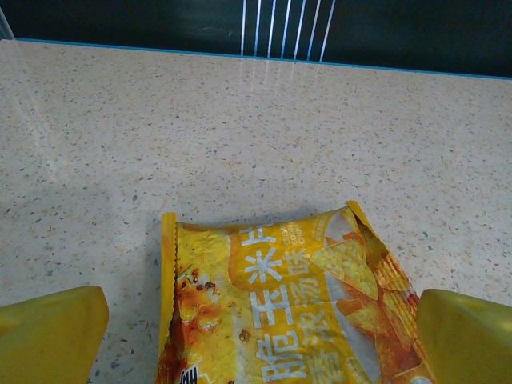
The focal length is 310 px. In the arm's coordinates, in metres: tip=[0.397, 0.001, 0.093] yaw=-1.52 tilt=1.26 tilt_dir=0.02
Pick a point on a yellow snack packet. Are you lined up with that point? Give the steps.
Yellow snack packet: pixel (280, 304)
Going straight down, the gripper lands at: (250, 347)
Gap right in the picture: about 0.012 m
Gap up in the picture: about 0.016 m
Picture right, in the arm's axes = (cos(yaw), sin(yaw)) = (cos(-1.52), sin(-1.52)) = (0.051, -0.999)
Picture up, in the arm's axes = (-sin(yaw), cos(yaw)) = (0.999, 0.051)
Move = gap right * picture right + gap up * picture up = 0.012 * (0.051, -0.999) + 0.016 * (0.999, 0.051) = (0.017, -0.011) m
Target = tip + move = (0.397, 0.001) + (0.017, -0.011) = (0.414, -0.010) m
Length of the move = sqrt(0.017^2 + (-0.011)^2) = 0.02025 m
Lined up (within 0.02 m)? 0.02025 >= 0.02, so no
